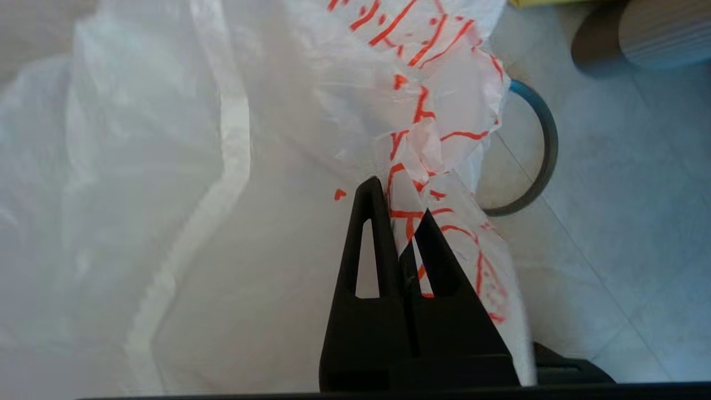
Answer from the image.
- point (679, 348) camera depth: 82.0 cm
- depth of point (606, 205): 74.8 cm
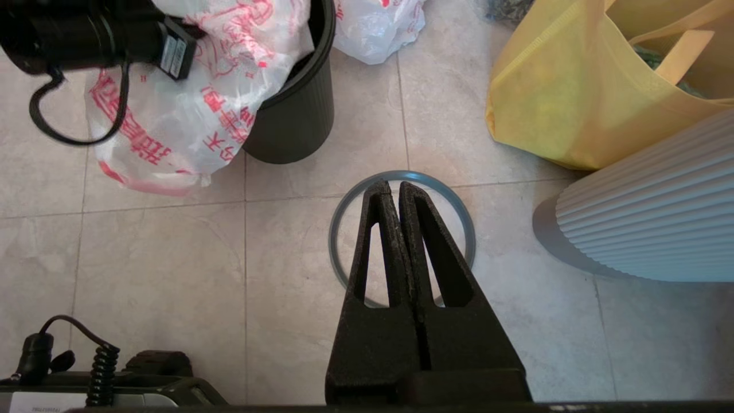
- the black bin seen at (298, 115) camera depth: 51.2 cm
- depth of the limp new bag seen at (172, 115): 40.1 cm
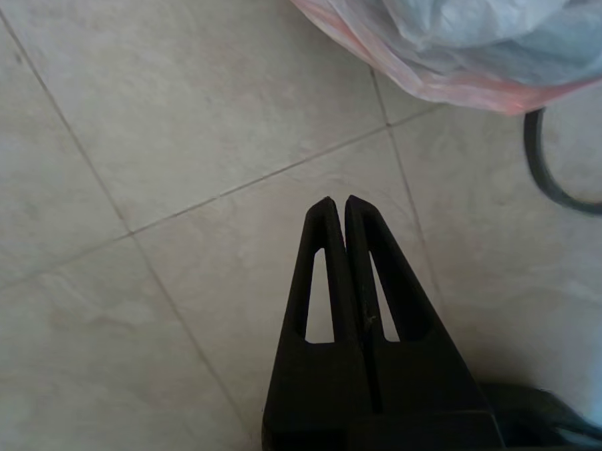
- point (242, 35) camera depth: 42.5 cm
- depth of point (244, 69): 43.6 cm
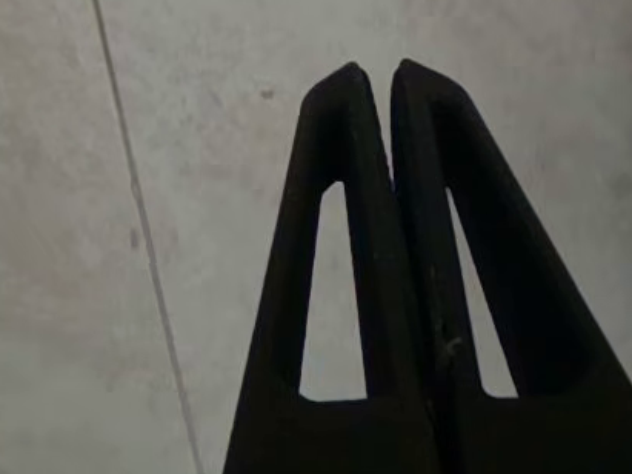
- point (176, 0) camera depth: 50.4 cm
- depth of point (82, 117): 50.8 cm
